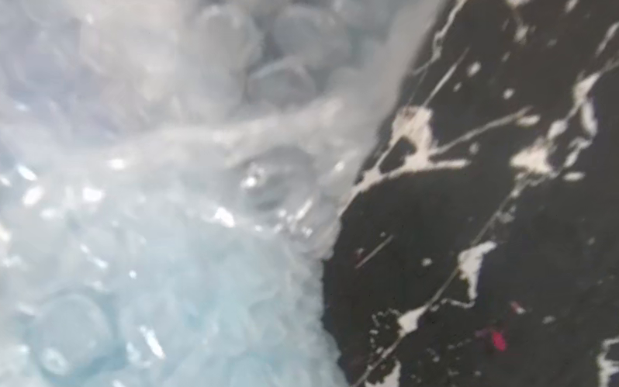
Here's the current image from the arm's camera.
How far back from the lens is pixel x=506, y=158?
12.3 centimetres
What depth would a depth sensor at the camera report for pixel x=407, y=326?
11.9 centimetres
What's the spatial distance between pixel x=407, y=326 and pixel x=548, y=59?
5.9 centimetres
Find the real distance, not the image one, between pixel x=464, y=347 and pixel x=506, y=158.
3.9 centimetres
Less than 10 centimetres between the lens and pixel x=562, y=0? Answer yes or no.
No
